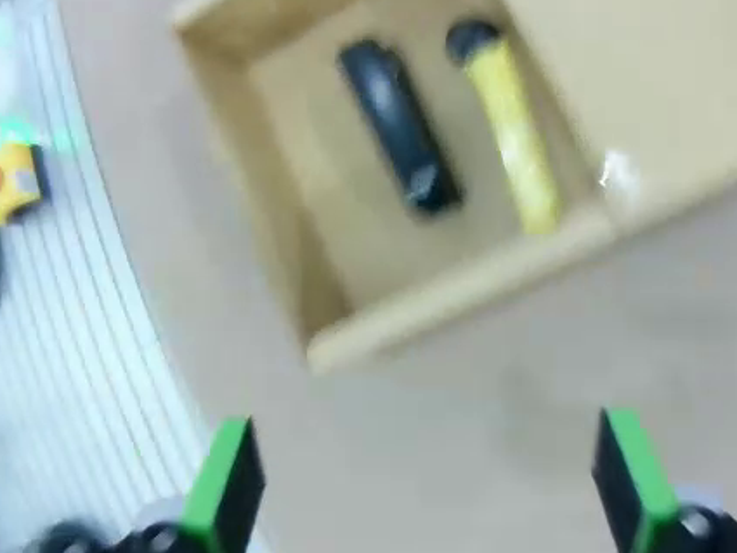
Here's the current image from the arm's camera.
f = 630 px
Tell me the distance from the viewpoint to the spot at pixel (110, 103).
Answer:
Roughly 48.2 centimeters.
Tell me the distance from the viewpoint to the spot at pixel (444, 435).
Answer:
Roughly 39.6 centimeters.
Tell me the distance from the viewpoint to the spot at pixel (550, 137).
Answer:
Roughly 36.8 centimeters.
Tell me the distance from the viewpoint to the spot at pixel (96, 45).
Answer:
Roughly 48.8 centimeters.
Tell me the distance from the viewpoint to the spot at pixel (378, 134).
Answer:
Roughly 36.1 centimeters.
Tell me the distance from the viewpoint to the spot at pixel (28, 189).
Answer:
Roughly 65.2 centimeters.
